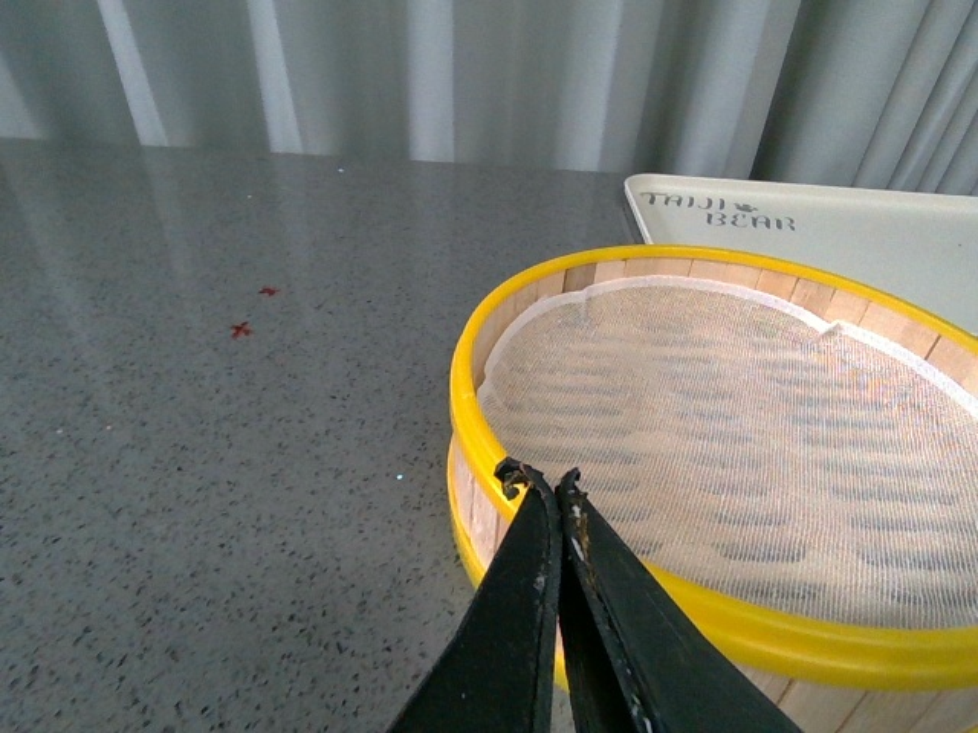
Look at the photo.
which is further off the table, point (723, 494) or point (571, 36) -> Point (571, 36).
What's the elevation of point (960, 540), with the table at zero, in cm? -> Approximately 2.8 cm.
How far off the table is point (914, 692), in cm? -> Approximately 4.8 cm.
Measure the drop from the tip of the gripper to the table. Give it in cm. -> Approximately 11.3 cm.
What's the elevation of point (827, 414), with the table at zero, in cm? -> Approximately 2.8 cm.
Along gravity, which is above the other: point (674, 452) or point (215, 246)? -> Point (674, 452).
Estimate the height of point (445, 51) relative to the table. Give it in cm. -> Approximately 10.9 cm.
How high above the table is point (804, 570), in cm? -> Approximately 2.7 cm.
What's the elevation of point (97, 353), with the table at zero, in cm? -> Approximately 0.0 cm.
